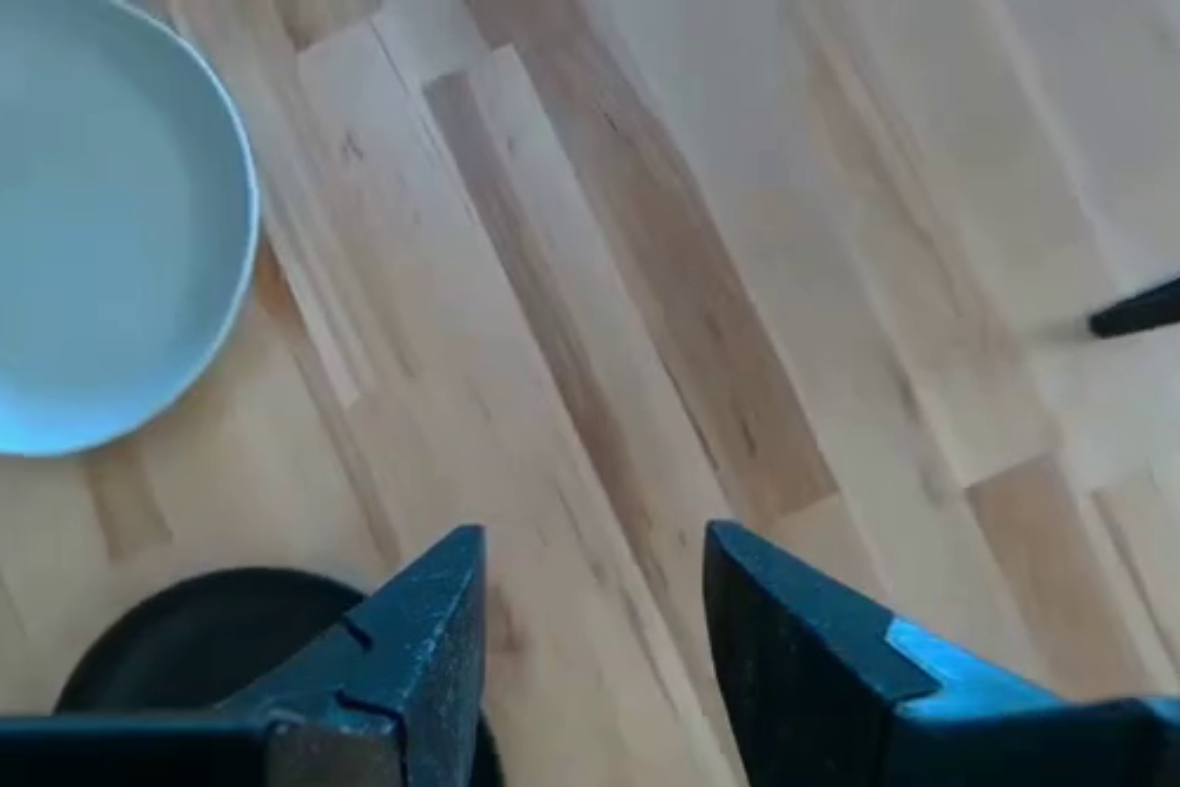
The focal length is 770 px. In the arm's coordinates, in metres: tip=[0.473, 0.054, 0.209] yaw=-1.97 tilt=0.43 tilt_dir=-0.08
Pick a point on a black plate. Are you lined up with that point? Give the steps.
Black plate: at (208, 637)
Spot straight below the gripper: (624, 495)
Error right in the picture ≈ -0.175 m
Error up in the picture ≈ -0.061 m
Picture right, in the arm's axes = (cos(yaw), sin(yaw)) = (cos(-1.97), sin(-1.97)) = (-0.389, -0.921)
Picture up, in the arm's axes = (-sin(yaw), cos(yaw)) = (0.921, -0.389)
Move = error right * picture right + error up * picture up = -0.175 * (-0.389, -0.921) + (-0.061) * (0.921, -0.389) = (0.012, 0.185) m
Target = tip + move = (0.473, 0.054) + (0.012, 0.185) = (0.485, 0.239) m
Distance to move = sqrt(0.012^2 + 0.185^2) = 0.185 m
Lined up (within 0.02 m)? 0.185 >= 0.02, so no
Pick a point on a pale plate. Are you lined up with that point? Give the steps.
Pale plate: at (38, 225)
Spot straight below the gripper: (624, 495)
Error right in the picture ≈ -0.261 m
Error up in the picture ≈ 0.120 m
Picture right, in the arm's axes = (cos(yaw), sin(yaw)) = (cos(-1.97), sin(-1.97)) = (-0.389, -0.921)
Picture up, in the arm's axes = (-sin(yaw), cos(yaw)) = (0.921, -0.389)
Move = error right * picture right + error up * picture up = -0.261 * (-0.389, -0.921) + 0.120 * (0.921, -0.389) = (0.212, 0.194) m
Target = tip + move = (0.473, 0.054) + (0.212, 0.194) = (0.685, 0.248) m
Distance to move = sqrt(0.212^2 + 0.194^2) = 0.287 m
Lined up (within 0.02 m)? 0.287 >= 0.02, so no
